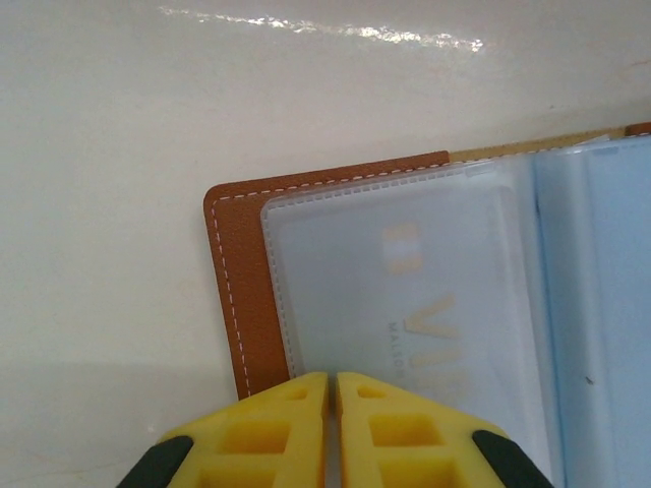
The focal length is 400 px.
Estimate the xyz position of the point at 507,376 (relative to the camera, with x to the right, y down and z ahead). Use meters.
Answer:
(0.044, 0.033, 0.097)

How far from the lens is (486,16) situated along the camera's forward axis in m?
0.10

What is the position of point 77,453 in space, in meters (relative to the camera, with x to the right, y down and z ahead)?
(-0.060, 0.051, 0.096)

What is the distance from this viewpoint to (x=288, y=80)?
0.318 feet

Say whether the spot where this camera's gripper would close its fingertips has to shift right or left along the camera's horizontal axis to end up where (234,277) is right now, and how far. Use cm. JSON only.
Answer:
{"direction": "left", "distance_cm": 2.3}

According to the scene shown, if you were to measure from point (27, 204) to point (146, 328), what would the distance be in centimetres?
4.1

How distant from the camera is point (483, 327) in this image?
3.79 inches

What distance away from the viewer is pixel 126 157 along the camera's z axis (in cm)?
9.5

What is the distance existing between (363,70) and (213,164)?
0.04 m

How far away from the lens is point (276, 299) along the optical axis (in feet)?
0.31

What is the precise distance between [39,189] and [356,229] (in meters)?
0.08

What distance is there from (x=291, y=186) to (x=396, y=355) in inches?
1.85

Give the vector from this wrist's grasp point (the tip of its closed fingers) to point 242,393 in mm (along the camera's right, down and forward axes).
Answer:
(-22, 1, 3)

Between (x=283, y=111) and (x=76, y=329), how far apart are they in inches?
2.85

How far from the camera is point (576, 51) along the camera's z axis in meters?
0.10

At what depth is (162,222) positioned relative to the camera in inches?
3.77

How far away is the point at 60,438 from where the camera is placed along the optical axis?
0.10m

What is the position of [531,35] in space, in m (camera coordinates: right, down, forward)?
(0.052, -0.053, 0.101)

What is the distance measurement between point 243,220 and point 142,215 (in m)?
0.03

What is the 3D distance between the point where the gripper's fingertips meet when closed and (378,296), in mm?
25

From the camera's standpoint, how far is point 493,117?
0.331 feet
